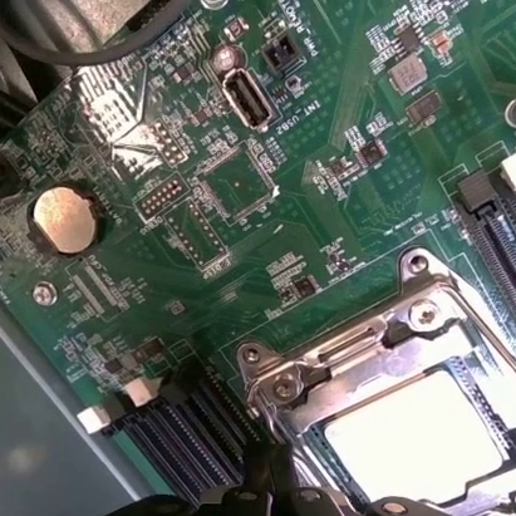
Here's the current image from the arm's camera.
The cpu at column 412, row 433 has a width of 42 mm.
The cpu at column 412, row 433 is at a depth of 147 mm.
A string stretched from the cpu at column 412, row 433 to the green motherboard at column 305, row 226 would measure 70 mm.
